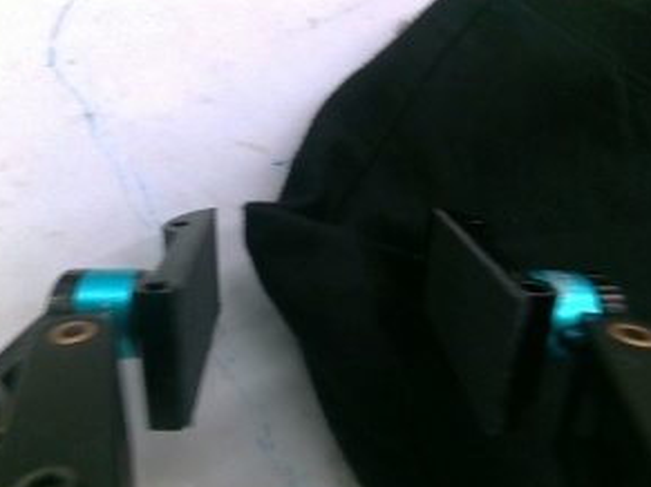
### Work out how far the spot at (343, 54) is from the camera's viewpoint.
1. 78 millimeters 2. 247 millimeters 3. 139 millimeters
3.

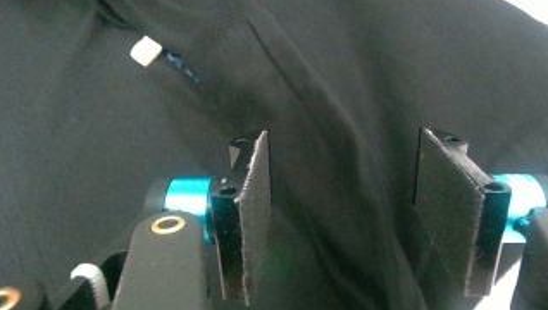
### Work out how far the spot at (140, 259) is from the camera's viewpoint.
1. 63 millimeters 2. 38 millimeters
1.

